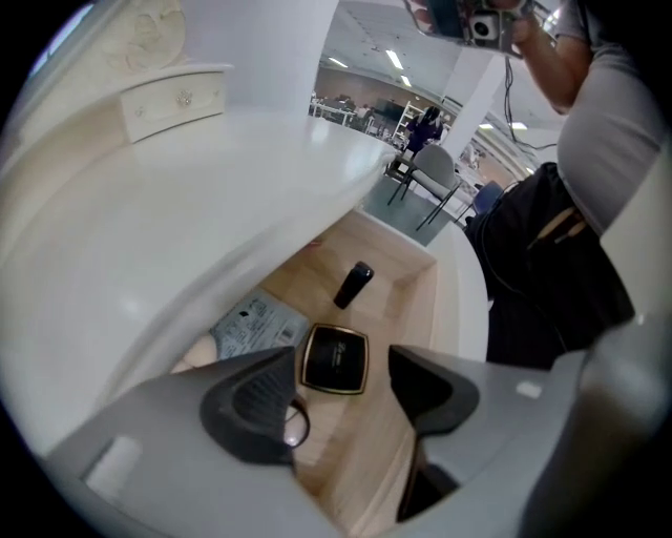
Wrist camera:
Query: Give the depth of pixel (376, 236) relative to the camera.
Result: 218 millimeters
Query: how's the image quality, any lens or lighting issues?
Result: It's a bright indoor shot with strong fisheye distortion, dark corners and some softness.
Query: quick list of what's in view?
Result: A white table with an open wooden drawer holding a black compact-like case, a small black cylinder and a pale blue packet, plus gripper jaws, chairs and a person in a grey top.
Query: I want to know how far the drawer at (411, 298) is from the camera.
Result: 221 millimeters
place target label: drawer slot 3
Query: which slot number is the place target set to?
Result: The place target is drawer slot 3.
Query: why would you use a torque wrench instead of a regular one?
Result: A torque wrench lets you tighten a fastener to a set torque, so it's neither too loose nor overtightened.
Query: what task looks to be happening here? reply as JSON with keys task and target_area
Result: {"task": "reaching into the drawer, likely to pick up or place an item", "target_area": "open drawer"}
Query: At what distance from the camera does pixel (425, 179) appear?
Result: 1224 millimeters
